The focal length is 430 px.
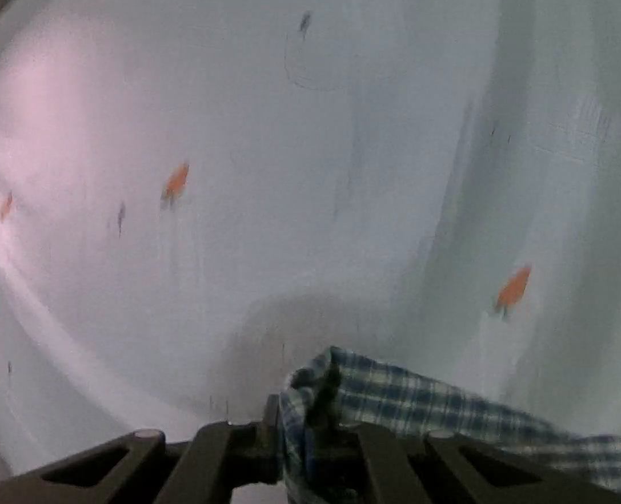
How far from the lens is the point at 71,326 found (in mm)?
658

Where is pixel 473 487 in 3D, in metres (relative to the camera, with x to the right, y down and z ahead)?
(0.030, 0.041, 0.064)

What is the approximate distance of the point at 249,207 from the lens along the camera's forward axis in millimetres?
558

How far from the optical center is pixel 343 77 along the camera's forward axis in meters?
0.521

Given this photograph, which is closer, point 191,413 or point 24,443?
point 191,413

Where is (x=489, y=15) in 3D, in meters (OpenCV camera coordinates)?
(0.236, -0.319, 0.469)

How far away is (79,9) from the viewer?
64.1cm

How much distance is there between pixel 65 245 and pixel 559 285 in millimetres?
750

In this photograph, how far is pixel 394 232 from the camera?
508 millimetres

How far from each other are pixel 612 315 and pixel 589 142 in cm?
21.6

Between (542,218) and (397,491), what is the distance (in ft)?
1.577

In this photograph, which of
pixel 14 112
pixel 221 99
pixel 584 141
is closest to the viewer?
pixel 584 141

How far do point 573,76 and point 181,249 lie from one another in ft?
1.924

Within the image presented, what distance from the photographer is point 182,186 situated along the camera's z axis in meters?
0.585

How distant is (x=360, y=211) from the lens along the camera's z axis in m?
0.519

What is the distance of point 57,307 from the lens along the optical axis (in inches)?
26.23

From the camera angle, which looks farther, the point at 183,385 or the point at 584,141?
the point at 183,385

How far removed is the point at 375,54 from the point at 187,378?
0.524 meters

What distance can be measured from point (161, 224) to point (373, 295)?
1.049ft

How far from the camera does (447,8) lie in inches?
19.02

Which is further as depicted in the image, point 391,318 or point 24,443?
point 24,443

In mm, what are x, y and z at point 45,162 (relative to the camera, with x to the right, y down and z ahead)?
(-475, -175, 660)

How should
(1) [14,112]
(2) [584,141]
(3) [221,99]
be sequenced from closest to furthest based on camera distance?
(2) [584,141], (3) [221,99], (1) [14,112]
